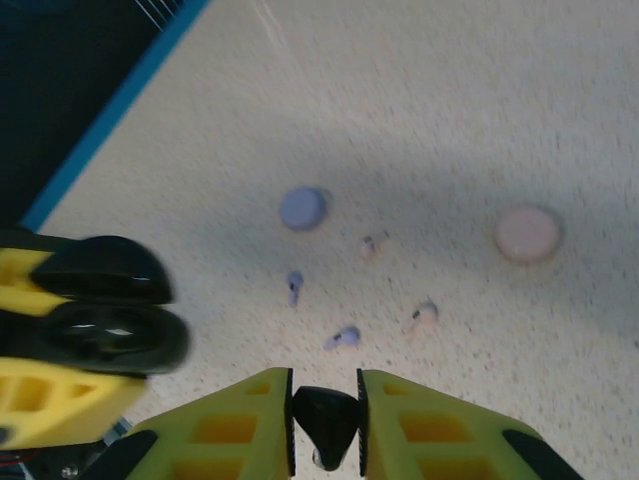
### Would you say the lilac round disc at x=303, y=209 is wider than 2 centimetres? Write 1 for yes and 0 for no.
1

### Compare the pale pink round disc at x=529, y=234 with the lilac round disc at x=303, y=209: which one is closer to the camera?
the pale pink round disc

